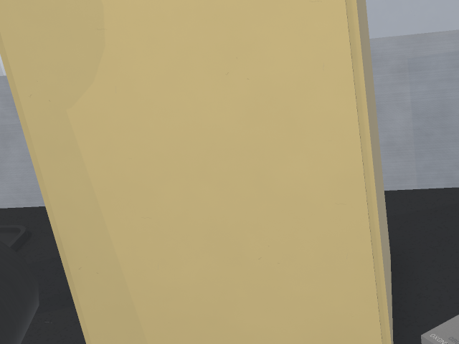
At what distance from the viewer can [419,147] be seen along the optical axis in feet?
4.127

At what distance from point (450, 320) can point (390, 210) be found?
0.336 meters

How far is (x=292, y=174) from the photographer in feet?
1.913

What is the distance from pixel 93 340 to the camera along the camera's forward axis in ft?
2.252

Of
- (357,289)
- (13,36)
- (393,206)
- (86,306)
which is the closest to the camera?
(13,36)

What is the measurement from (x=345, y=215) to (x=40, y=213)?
23.35 inches

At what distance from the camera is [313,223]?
1.962 feet

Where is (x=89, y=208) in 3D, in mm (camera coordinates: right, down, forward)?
(-115, 30, 628)

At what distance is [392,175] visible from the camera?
1291mm

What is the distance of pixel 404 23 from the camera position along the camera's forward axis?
3.286 metres

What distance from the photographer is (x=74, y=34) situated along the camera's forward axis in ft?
1.852

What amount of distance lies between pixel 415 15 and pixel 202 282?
2854 millimetres

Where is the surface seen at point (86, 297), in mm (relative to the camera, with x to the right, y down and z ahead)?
(-124, 109, 667)

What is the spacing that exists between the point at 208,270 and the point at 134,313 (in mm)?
84

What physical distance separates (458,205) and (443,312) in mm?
211

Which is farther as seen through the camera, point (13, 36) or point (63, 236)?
point (63, 236)

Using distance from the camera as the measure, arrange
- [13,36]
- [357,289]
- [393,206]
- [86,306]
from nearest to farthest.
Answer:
[13,36]
[357,289]
[86,306]
[393,206]

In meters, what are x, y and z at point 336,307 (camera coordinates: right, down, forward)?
(0.088, 0.110, 0.627)

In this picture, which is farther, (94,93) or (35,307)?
(35,307)

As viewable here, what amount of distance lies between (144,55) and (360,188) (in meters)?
0.189

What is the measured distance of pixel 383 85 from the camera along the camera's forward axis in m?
1.228

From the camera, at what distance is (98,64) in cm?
57.2
